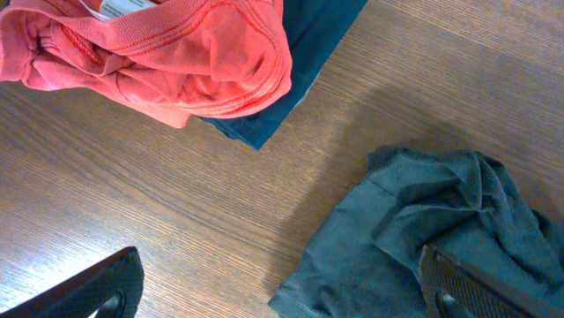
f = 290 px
[request] Which of the two, the crumpled grey-green cloth seen at <432, 230> or the point at <170, 36>, is further from the camera?
[reply] the crumpled grey-green cloth seen at <432, 230>
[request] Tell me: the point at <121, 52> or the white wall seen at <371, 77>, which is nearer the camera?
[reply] not in the image
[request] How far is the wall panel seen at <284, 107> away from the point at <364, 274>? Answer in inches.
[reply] not in view
